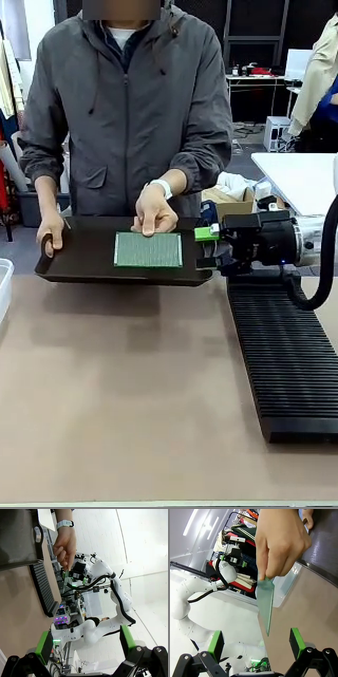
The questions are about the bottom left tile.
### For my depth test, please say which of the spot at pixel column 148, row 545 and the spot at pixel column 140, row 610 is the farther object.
It would be the spot at pixel column 140, row 610.

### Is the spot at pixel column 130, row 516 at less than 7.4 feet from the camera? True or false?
False

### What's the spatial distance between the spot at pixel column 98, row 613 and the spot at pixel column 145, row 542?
About 10 feet.

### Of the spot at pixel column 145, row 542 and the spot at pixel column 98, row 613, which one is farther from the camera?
The spot at pixel column 145, row 542 is the more distant one.

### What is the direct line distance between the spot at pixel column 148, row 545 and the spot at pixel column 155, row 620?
Somewhere around 8 feet.

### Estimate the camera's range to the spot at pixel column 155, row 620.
The depth is 12 feet.

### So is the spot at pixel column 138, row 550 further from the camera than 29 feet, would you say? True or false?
False

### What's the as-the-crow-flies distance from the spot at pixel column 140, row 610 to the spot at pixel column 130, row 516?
~11 feet

